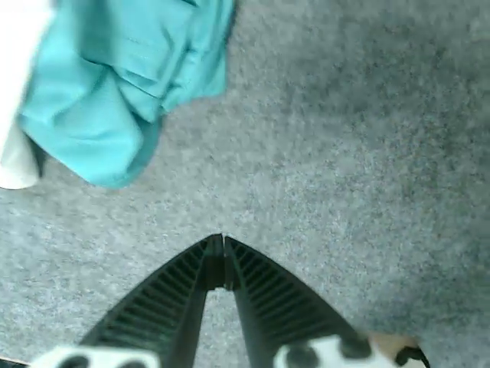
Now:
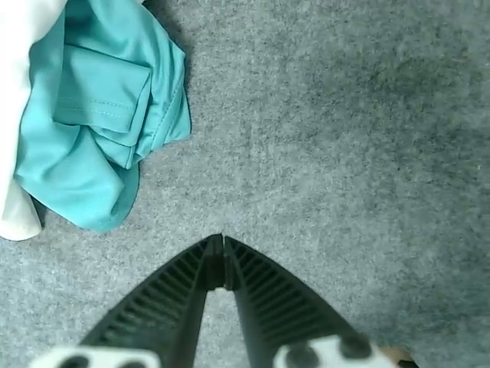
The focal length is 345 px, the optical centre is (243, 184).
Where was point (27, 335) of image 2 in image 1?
[15, 291]
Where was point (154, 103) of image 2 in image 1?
[191, 49]
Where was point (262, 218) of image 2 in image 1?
[289, 192]
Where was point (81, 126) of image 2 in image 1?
[104, 66]
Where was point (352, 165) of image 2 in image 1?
[397, 148]
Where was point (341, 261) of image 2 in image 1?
[366, 245]
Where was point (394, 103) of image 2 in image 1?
[455, 85]
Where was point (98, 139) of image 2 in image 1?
[121, 83]
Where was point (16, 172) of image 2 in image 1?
[21, 111]
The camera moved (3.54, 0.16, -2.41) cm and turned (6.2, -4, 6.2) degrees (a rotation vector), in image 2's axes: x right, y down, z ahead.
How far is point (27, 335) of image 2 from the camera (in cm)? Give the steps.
Same point in image 1: (15, 291)
Lens distortion: small
Corrected for the turn = (15, 291) rotated by (-6.2, 4, -6.2) degrees = (54, 351)
Shift in x = 54 - 27 = 27 px
Pixels from centre = 54 - 243 = -189 px
Depth = (focal length · move right - pixels from centre · move ahead) / shift = (345 · 3.54 - (-189) · (-2.41)) / 27 = (1221.3 - 455.49) / 27 = 765.81 / 27 = 28.4 cm
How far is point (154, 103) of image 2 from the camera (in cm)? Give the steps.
Same point in image 1: (191, 49)
Lens distortion: small
Corrected for the turn = (191, 49) rotated by (-6.2, 4, -6.2) degrees = (205, 96)
Shift in x = 205 - 154 = 51 px
Pixels from centre = 205 - 243 = -38 px
Depth = (focal length · move right - pixels from centre · move ahead) / shift = (345 · 3.54 - (-38) · (-2.41)) / 51 = (1221.3 - 91.58) / 51 = 1129.72 / 51 = 22.2 cm
